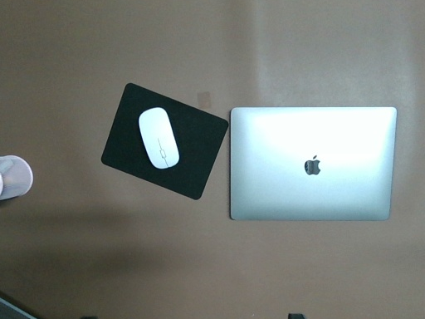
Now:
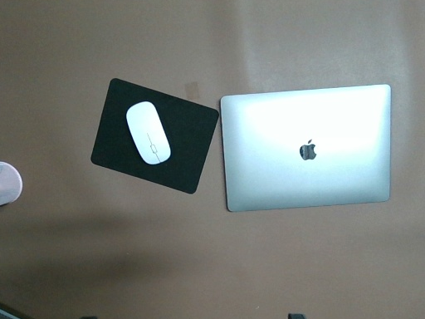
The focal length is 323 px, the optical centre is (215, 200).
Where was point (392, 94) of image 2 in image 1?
[397, 117]
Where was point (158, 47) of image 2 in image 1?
[174, 56]
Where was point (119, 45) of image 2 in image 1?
[137, 51]
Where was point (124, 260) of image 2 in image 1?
[125, 259]
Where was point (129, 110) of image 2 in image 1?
[141, 114]
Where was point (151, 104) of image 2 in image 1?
[163, 110]
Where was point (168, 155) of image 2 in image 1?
[177, 161]
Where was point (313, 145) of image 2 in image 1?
[317, 161]
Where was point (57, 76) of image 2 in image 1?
[75, 77]
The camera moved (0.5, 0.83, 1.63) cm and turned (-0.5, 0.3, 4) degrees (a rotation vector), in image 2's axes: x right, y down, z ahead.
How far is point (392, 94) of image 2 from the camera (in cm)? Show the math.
Same point in image 1: (397, 117)
Lens distortion: small
With the camera's turn undone = (397, 117) rotated by (0.5, -0.3, -4) degrees = (389, 102)
Disparity in y = 102 - 94 = 8 px, too small to triangulate
Depth ≈ 57.2 cm
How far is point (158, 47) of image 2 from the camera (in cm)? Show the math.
Same point in image 1: (174, 56)
Lens distortion: small
With the camera's turn undone = (174, 56) rotated by (0.5, -0.3, -4) degrees = (162, 56)
Disparity in y = 56 - 47 = 9 px, too small to triangulate
Depth ≈ 56.9 cm
